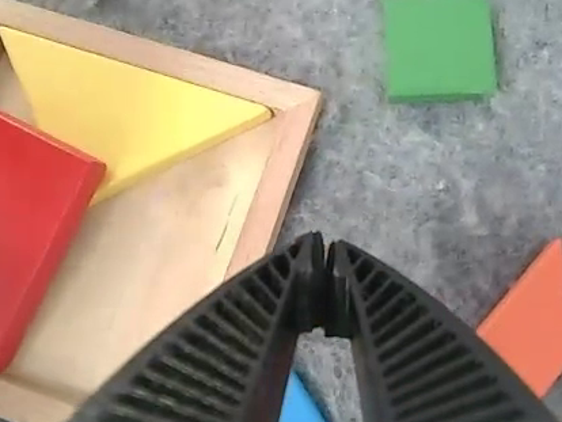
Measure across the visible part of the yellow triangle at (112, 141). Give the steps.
Real size ≈ 4.6 cm
Endpoints: (95, 201), (136, 66)
Apparent size = √((136 - 95)² + (201 - 66)²) = 141 px
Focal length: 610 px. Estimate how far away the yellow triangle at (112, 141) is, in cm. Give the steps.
Distance from the camera = focal length × real size / apparent size = 610 × 4.6 / 141 = 19.9 cm
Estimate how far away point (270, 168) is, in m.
0.194
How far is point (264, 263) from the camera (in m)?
0.115
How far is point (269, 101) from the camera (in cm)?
19.9
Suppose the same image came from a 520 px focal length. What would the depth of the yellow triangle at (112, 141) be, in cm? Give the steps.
Distance from the camera = focal length × real size / apparent size = 520 × 4.6 / 141 = 17.0 cm
